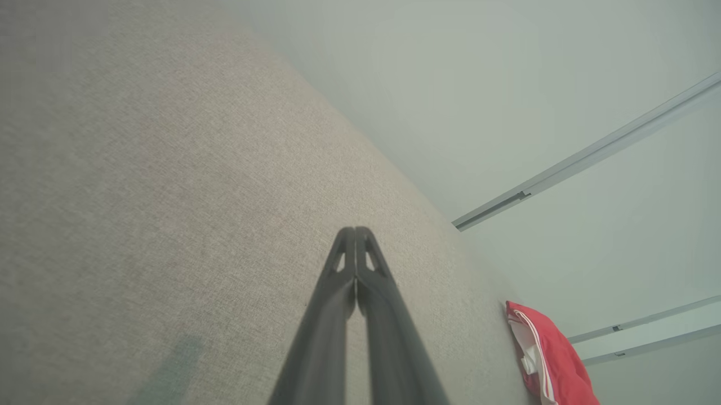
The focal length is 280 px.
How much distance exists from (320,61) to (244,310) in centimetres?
68.4

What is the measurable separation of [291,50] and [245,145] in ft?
1.837

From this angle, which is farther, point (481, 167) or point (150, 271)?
point (481, 167)

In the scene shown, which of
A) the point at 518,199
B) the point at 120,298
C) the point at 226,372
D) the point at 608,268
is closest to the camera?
the point at 120,298

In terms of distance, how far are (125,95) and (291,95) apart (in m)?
0.201

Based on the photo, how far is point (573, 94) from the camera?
0.675 m

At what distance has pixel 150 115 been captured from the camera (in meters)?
0.201

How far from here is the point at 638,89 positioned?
0.646 meters

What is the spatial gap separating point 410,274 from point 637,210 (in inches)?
39.01

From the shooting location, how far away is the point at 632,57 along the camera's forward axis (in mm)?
603

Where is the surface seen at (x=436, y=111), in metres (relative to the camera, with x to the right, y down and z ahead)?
(0.206, -0.280, 0.744)

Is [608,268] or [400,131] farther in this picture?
[608,268]

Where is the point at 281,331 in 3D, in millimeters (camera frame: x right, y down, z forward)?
(-56, 84, 197)

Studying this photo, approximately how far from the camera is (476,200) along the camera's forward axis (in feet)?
3.009

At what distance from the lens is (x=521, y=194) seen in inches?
34.82

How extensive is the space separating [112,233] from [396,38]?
69.0cm

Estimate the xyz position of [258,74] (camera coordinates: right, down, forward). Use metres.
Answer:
(-0.126, -0.173, 0.336)

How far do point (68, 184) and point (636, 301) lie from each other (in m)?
1.719

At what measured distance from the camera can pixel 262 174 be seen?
0.250 metres

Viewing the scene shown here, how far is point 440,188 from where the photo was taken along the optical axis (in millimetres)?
903

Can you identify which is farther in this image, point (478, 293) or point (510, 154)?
point (510, 154)

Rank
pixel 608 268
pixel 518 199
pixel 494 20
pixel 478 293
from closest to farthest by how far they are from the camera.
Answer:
pixel 478 293 < pixel 494 20 < pixel 518 199 < pixel 608 268

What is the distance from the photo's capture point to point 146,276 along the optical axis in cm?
15.6
